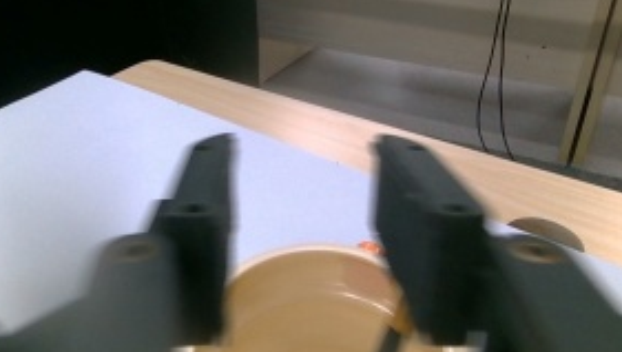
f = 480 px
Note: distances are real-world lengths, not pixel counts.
The spot at (578,235) and the spot at (284,21) are 1.5 metres apart.
How much farther the spot at (284,21) is than the spot at (581,153) from the camera: 0.3 metres.
The camera is separated from the spot at (589,180) by 1.4 metres.
The distance between the lens and the spot at (578,235) is 0.4 metres.
The spot at (218,3) has a depth from the camera of 1.3 metres.
The spot at (52,280) sits 0.3 metres from the camera.
